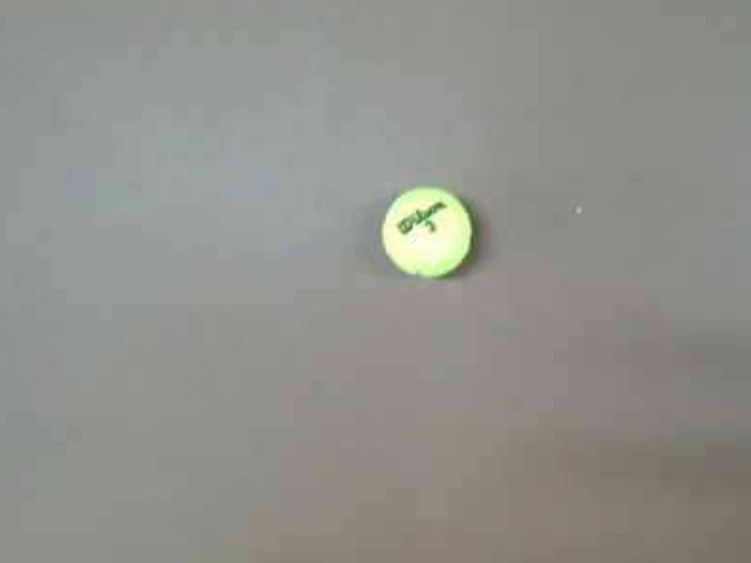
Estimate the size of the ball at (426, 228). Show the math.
True size ≈ 6.7 cm
Edges: (426, 187), (426, 276)
Apparent size = 276 - 187 = 89 px
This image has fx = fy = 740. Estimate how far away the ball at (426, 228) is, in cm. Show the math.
Distance from the camera = focal length × true size / apparent size = 740 × 6.7 / 89 = 55.7 cm
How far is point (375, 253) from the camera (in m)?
0.617
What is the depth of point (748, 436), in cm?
62.5
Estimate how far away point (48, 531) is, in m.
0.683
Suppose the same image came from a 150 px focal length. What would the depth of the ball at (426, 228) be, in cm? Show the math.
Distance from the camera = focal length × true size / apparent size = 150 × 6.7 / 89 = 11.3 cm
